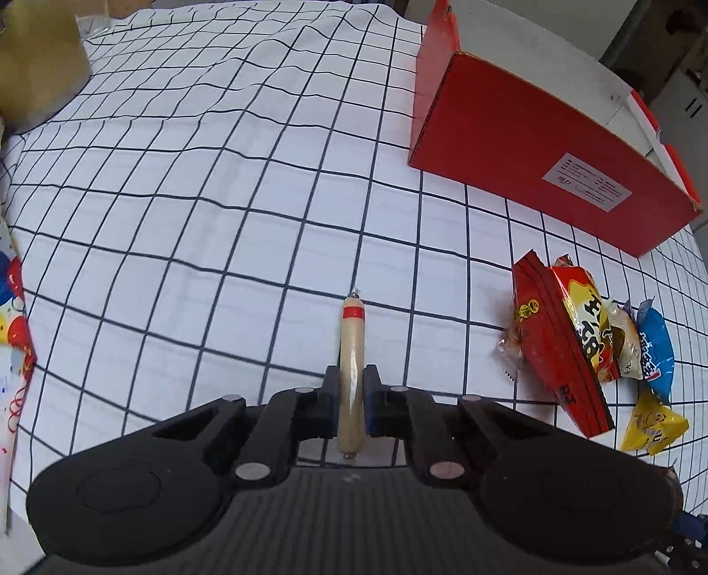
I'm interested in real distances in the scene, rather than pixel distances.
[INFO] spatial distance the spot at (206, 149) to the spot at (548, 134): 25.1 centimetres
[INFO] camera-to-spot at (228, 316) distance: 18.2 centimetres
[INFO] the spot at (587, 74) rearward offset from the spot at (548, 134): 8.7 centimetres
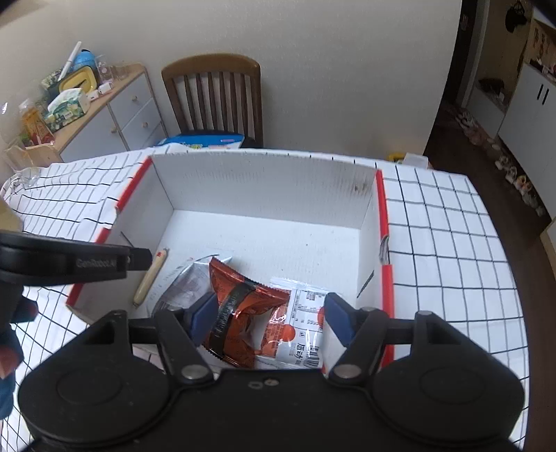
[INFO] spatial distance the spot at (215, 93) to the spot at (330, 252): 95.3 centimetres
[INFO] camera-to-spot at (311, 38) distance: 74.7 centimetres
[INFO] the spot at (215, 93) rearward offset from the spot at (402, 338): 88.2 centimetres
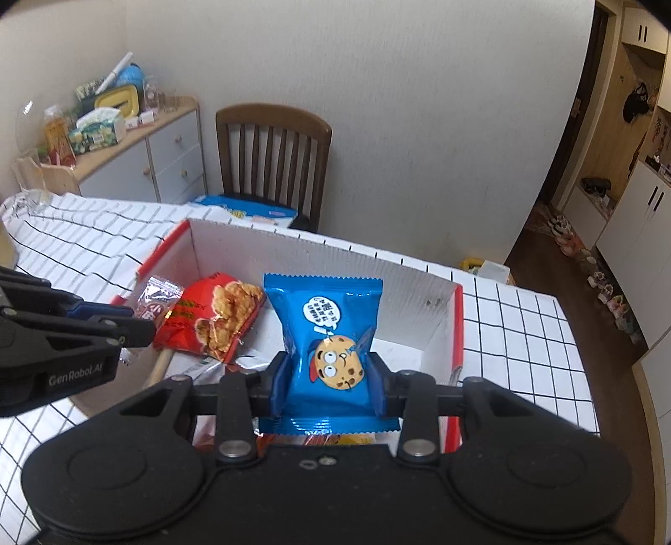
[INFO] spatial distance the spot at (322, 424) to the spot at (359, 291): 7.2 centimetres
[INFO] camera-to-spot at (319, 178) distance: 95.6 centimetres
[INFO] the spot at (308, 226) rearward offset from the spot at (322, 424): 95.0 centimetres
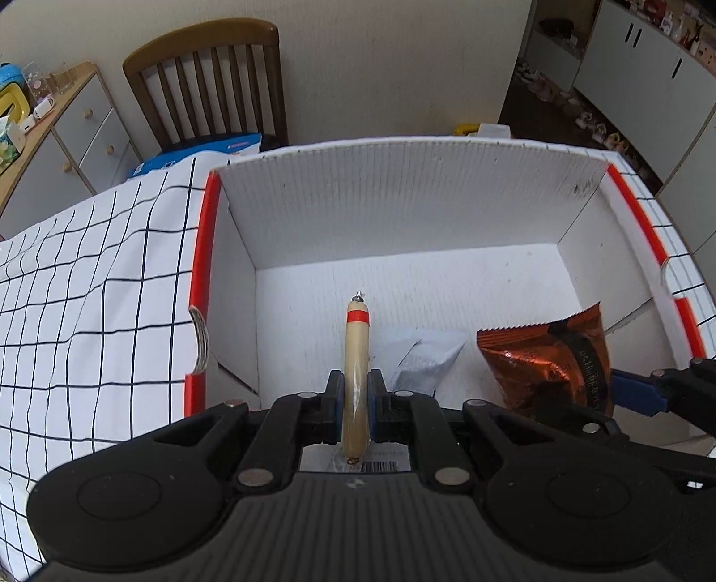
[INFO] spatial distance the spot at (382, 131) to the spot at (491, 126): 40.0 centimetres
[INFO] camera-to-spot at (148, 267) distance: 26.5 centimetres
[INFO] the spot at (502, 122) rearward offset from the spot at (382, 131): 57.1 centimetres
